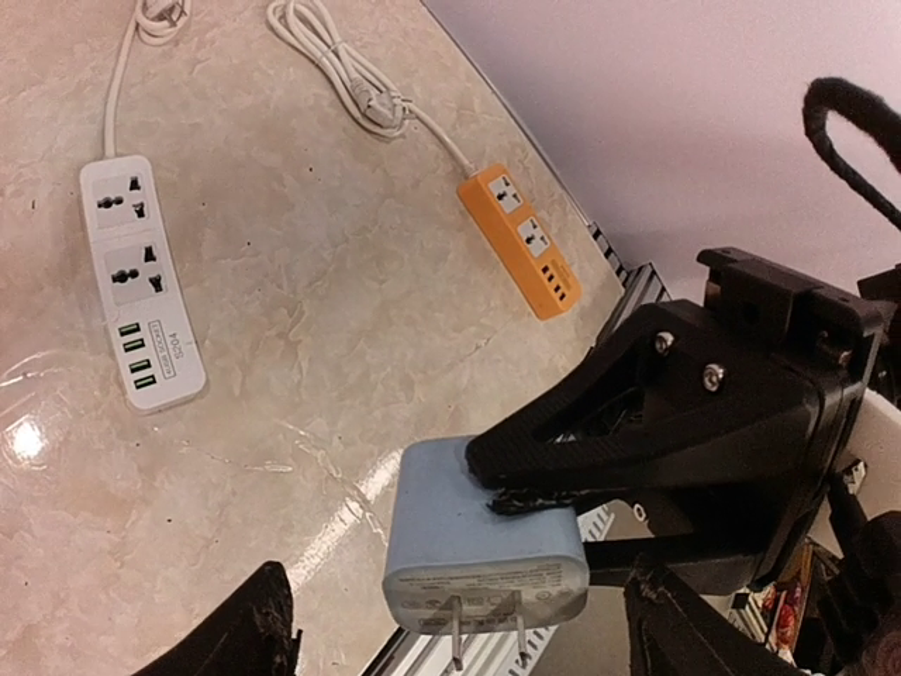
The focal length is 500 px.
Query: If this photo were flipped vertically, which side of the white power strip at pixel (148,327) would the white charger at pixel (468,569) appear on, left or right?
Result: right
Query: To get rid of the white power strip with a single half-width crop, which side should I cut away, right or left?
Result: left
